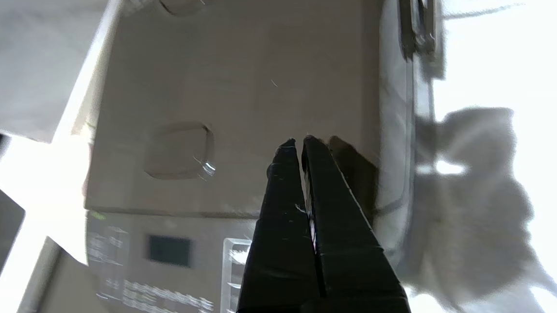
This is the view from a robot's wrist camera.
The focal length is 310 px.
farther from viewpoint the spot at pixel [53, 263] vs the lid located at [259, 84]: The spot at pixel [53, 263].
the spot at pixel [541, 172] distance from viewpoint: 9in.
closer one (the spot at pixel [507, 290], the spot at pixel [299, 14]): The spot at pixel [299, 14].
